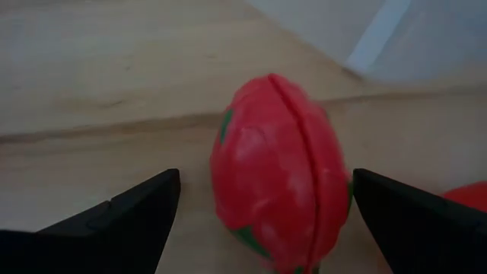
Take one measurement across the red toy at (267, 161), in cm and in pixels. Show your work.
Physical size ≈ 5.4 cm
Opposite edges: (223, 122), (340, 226)
Apparent size = sqrt((340 - 223)^2 + (226 - 122)^2) = 157 px
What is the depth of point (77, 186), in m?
0.11
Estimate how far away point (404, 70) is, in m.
0.13
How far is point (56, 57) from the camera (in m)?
0.12
